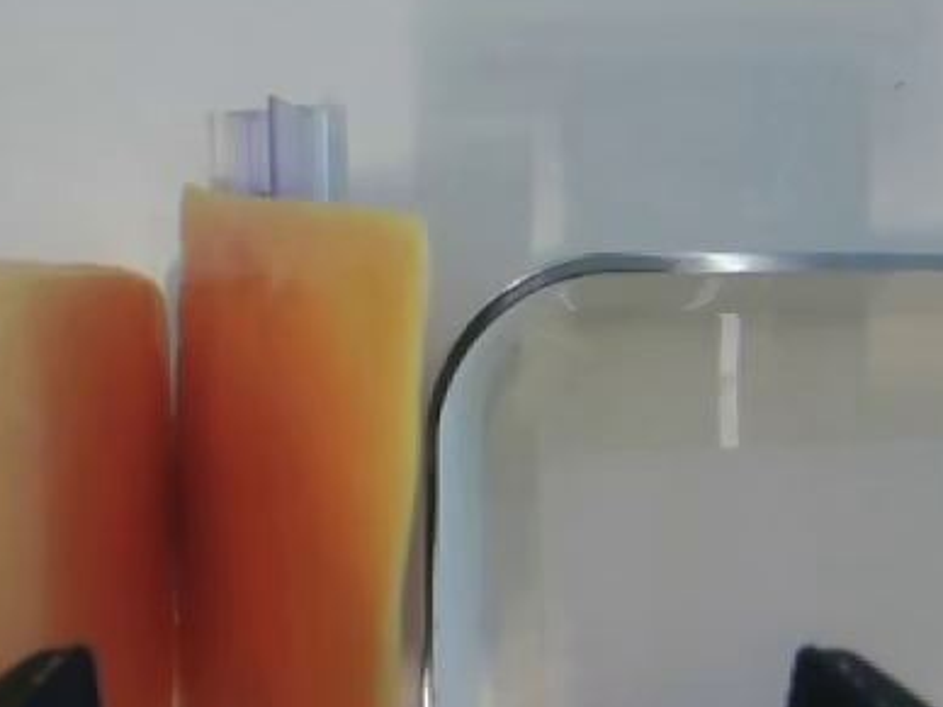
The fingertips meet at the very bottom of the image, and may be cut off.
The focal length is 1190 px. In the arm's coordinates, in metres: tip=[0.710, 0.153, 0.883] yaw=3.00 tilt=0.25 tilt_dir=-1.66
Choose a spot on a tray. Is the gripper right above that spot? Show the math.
Tray: pixel (477, 620)
Going straight down, the gripper lands at: (438, 515)
Error right in the image ≈ 0.007 m
Error up in the image ≈ -0.019 m
Image right, in the arm's axes = (cos(yaw), sin(yaw)) = (cos(3.00), sin(3.00)) = (-0.990, 0.141)
Image up, in the arm's axes = (-sin(yaw), cos(yaw)) = (-0.141, -0.990)
Move = error right × image right + error up × image up = 0.007 × (-0.990, 0.141) + (-0.019) × (-0.141, -0.990) = (-0.004, 0.020) m
Goal = tip + move = (0.710, 0.153) + (-0.004, 0.020) = (0.706, 0.173) m
Length of the move = √((-0.004)² + 0.020²) = 0.02040 m
Lined up (within 0.02 m)? 0.02040 ≥ 0.02, so no
